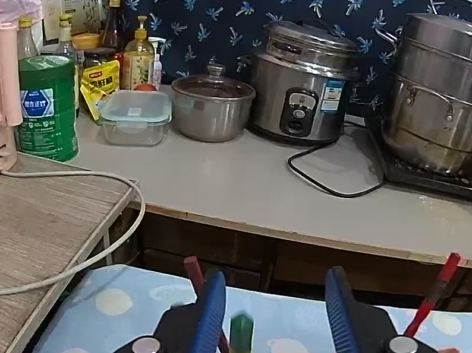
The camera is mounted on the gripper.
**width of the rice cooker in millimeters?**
~226 mm

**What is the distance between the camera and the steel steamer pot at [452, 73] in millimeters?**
~629 mm

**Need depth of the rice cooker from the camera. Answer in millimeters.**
~748 mm

